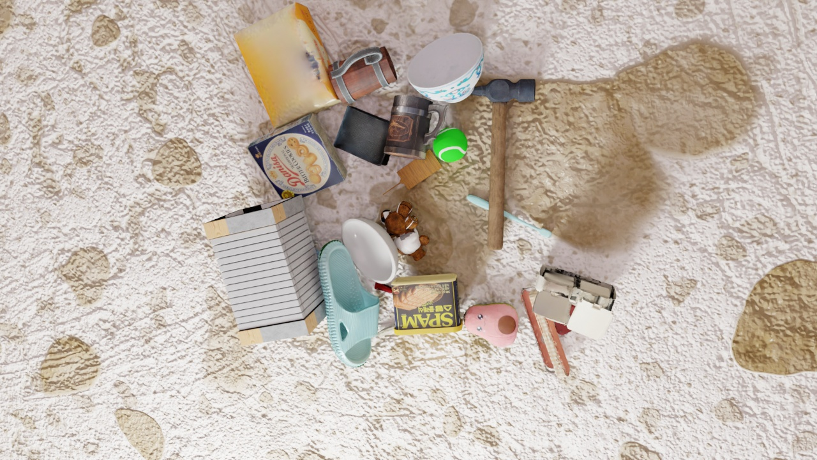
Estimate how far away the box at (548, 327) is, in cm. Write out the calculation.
Opposite edges: (529, 287), (560, 372)
Physical size ≈ 17.7 cm
Size in pixels = sqrt((560 - 529)^2 + (372 - 287)^2) = 90 px
Focal length ≈ 590 px
Distance = focal length * physical size / size in pixels = 590 * 17.7 / 90 = 116.0 cm
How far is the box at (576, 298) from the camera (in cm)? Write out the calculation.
Opposite edges: (535, 288), (612, 313)
Physical size ≈ 14.7 cm
Size in pixels = sqrt((612 - 535)^2 + (313 - 288)^2) = 81 px
Distance = focal length * physical size / size in pixels = 590 * 14.7 / 81 = 107.1 cm
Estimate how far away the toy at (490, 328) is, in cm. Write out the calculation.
Opposite edges: (463, 324), (517, 324)
Physical size ≈ 10.9 cm
Size in pixels = 517 - 463 = 54 px
Distance = focal length * physical size / size in pixels = 590 * 10.9 / 54 = 119.1 cm
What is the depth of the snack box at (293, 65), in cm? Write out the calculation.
Opposite edges: (268, 16), (310, 113)
Physical size ≈ 20.4 cm
Size in pixels = sqrt((310 - 268)^2 + (113 - 16)^2) = 106 px
Distance = focal length * physical size / size in pixels = 590 * 20.4 / 106 = 113.5 cm
